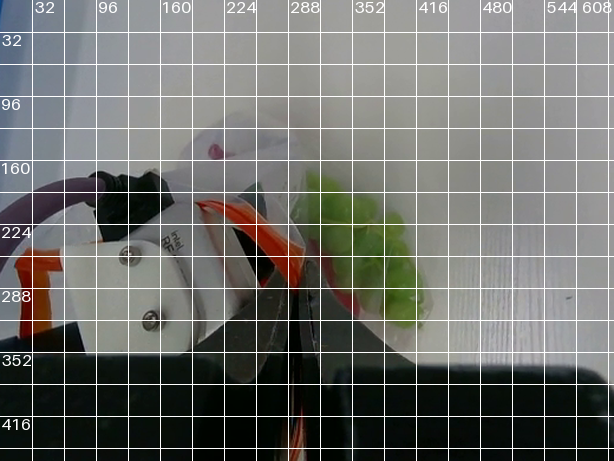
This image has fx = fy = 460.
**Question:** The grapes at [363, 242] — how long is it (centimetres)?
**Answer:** 11.9

